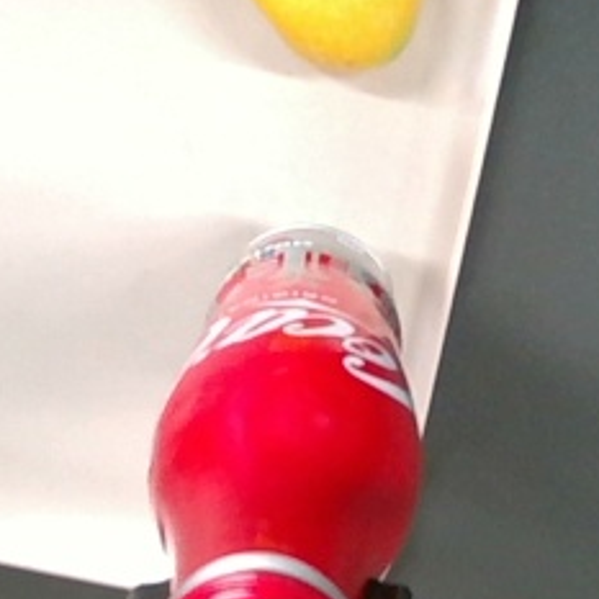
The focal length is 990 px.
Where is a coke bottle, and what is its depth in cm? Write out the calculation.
Pixel: (289, 451)
Edge pixels: (157, 516), (399, 548)
Size in the image = sqrt((399 - 157)^2 + (548 - 516)^2) = 244 px
Physical size: about 4.1 cm
Distance from the camera = focal length * physical size / size in the image = 990 * 4.1 / 244 = 16.6 cm
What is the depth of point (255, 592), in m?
0.123
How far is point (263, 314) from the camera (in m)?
0.195
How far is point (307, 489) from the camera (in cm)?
15.2
